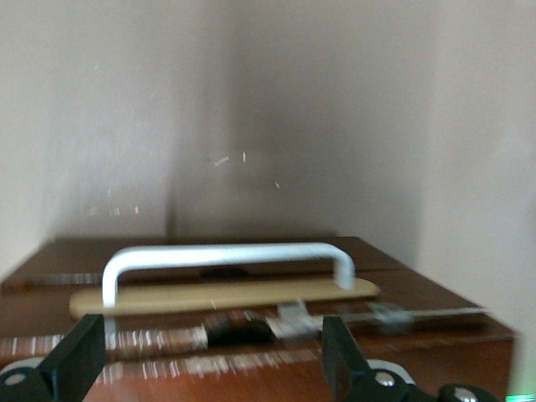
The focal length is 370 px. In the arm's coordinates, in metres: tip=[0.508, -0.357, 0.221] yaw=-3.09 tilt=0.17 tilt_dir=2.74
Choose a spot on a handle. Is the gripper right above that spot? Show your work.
Handle: at (144, 257)
Spot straight below the gripper: (202, 258)
Error right in the image ≈ -0.038 m
Error up in the image ≈ 0.005 m
Image right, in the arm's axes = (cos(yaw), sin(yaw)) = (cos(-3.09), sin(-3.09)) = (-0.999, -0.052)
Image up, in the arm's axes = (-sin(yaw), cos(yaw)) = (0.052, -0.999)
Move = error right × image right + error up × image up = -0.038 × (-0.999, -0.052) + 0.005 × (0.052, -0.999) = (0.038, -0.003) m
Target = tip + move = (0.508, -0.357) + (0.038, -0.003) = (0.546, -0.360) m
Length of the move = √(0.038² + (-0.003)²) = 0.038 m
Lined up (within 0.02 m)? 0.038 ≥ 0.02, so no
